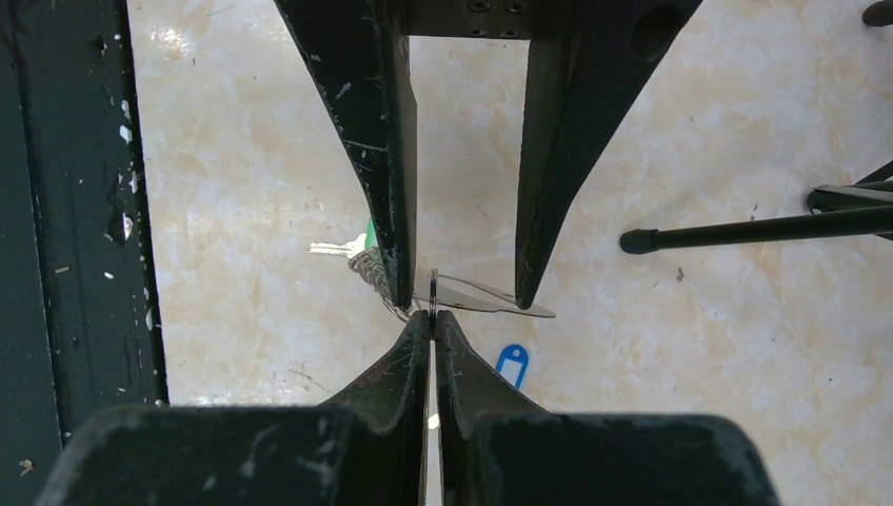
### Would a move to the left bring the gripper in line with the blue-tagged key? (yes/no)
No

### Project the fingertip-to-blue-tagged key vector onto the approach axis: how long is it in centimeters? Roughly is fine. Write numbers in words.
Eight centimetres

